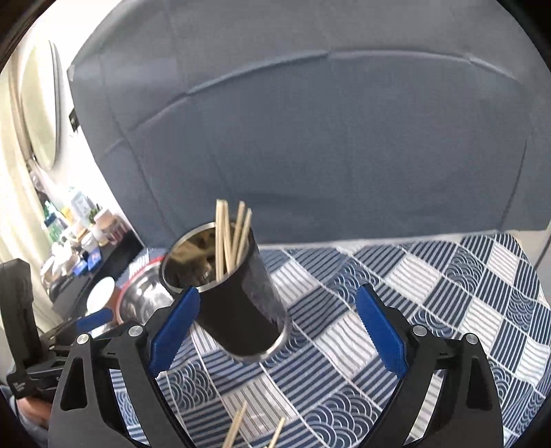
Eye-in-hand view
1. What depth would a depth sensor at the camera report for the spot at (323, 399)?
0.186 m
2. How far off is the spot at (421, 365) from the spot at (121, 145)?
0.533 m
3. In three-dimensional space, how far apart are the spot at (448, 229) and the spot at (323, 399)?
0.351 m
